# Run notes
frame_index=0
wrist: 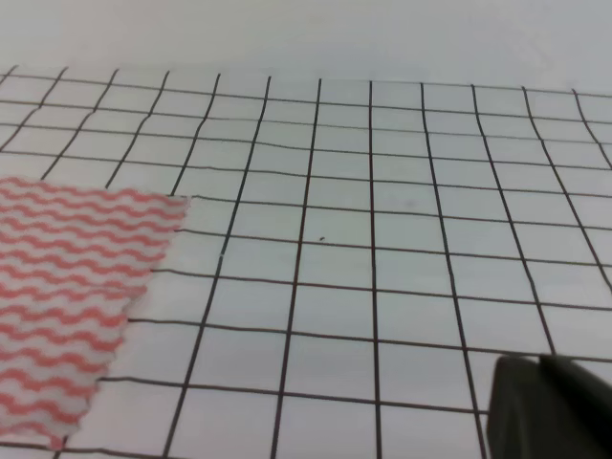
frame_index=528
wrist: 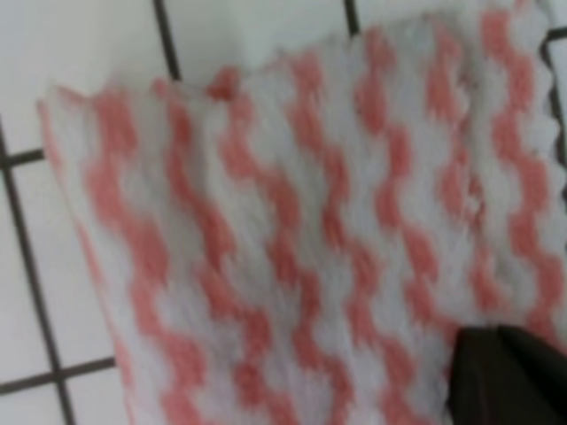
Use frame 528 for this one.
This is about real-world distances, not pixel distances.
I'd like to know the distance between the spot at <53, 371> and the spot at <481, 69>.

That's roughly 4.7 in.

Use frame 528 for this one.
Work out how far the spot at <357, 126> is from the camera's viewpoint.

4.9 in from the camera.

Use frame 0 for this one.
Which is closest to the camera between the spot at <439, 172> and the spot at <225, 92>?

Closer: the spot at <439, 172>

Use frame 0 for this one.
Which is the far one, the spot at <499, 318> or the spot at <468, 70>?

Looks like the spot at <468, 70>.

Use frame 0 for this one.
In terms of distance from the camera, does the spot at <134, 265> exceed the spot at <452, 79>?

no

